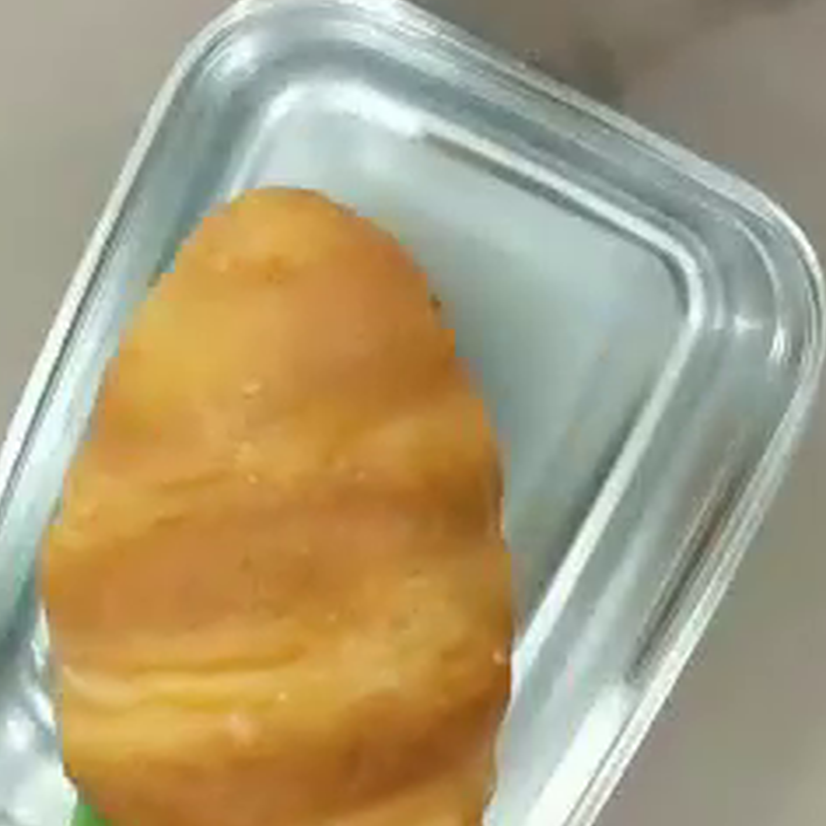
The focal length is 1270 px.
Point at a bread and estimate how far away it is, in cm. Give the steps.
Position in the image: (274, 575)
Edge pixels: (61, 707), (502, 707)
Span in the image = 502 - 61 = 441 px
Actual span ~ 3.9 cm
Depth = focal length * actual span / span in the image = 1270 * 3.9 / 441 = 11.2 cm
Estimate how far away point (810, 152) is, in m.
0.258
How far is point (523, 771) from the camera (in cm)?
25.5
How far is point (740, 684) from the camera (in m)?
0.284
